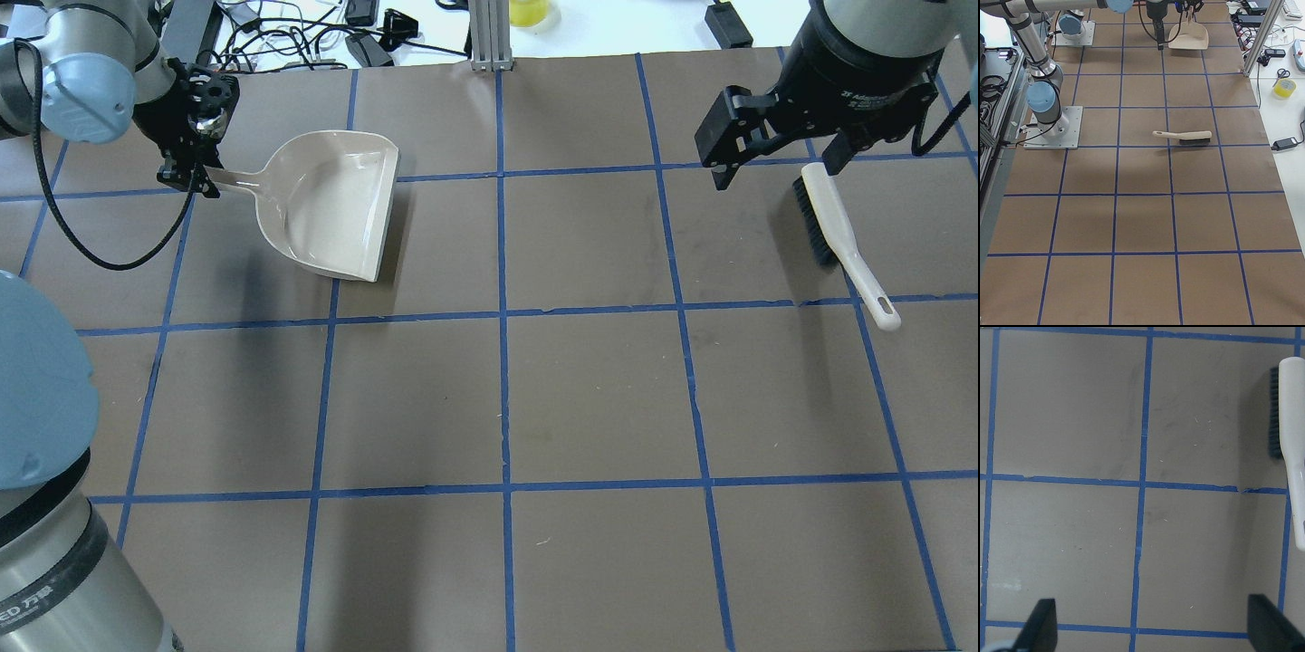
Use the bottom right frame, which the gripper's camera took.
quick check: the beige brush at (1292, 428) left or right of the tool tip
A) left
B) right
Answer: B
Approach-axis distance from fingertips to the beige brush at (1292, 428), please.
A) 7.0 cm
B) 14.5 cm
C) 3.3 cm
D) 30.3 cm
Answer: D
